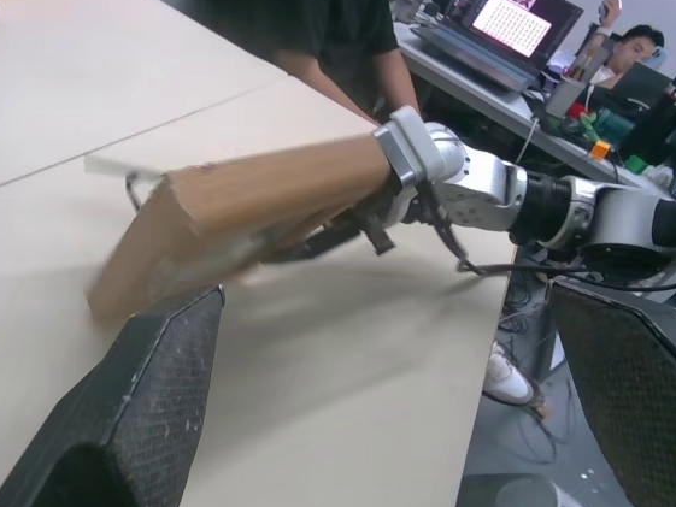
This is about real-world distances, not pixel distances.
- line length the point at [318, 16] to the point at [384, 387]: 89.5 centimetres
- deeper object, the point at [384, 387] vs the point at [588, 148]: the point at [588, 148]
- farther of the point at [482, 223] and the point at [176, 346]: the point at [482, 223]
